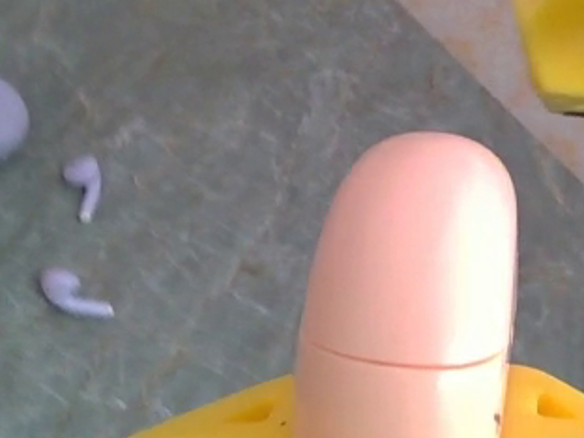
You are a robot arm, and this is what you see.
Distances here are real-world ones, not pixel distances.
Input: Can you estimate how far the spot at x=583, y=231 is from the spot at x=195, y=248? A rough figure will do. Use a full sentence.
Output: As the crow flies, the spot at x=195, y=248 to the spot at x=583, y=231 is 36cm.
Input: What's the depth to the spot at x=541, y=365? A rough figure will do. Use a full sentence.
Output: The distance from the camera to the spot at x=541, y=365 is 47cm.
Input: Is it the case that the spot at x=268, y=161 is closer to the camera than the spot at x=583, y=231? (yes/no)
Output: Yes.
Input: Depth estimate for the spot at x=158, y=58, please. A rough figure will do. Use a full sentence.
Output: The spot at x=158, y=58 has a depth from the camera of 46cm.
Input: Does the spot at x=57, y=399 appear deeper in the image than the spot at x=257, y=171? (yes/no)
Output: No.
Input: Camera distance of the spot at x=195, y=248? A rough figure will do. Use a full sentence.
Output: In this image, the depth of the spot at x=195, y=248 is roughly 39cm.
